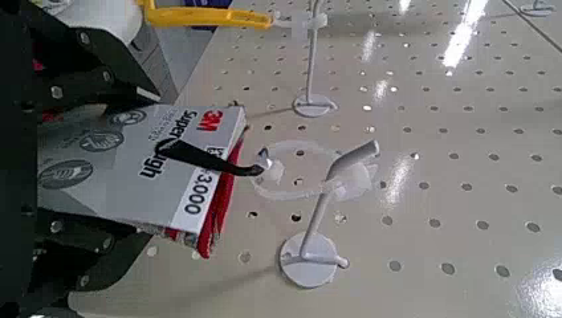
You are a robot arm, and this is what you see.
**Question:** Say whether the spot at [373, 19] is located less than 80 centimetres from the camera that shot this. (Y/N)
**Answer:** Y

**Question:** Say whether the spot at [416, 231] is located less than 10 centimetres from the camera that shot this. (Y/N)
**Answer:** N

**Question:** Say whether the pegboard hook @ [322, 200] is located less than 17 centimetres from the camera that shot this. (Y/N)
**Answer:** Y

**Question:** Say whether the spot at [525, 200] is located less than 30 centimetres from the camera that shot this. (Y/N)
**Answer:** Y

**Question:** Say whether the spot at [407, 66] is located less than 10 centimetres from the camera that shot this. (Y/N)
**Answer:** N

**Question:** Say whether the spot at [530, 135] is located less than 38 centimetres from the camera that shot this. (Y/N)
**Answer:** Y

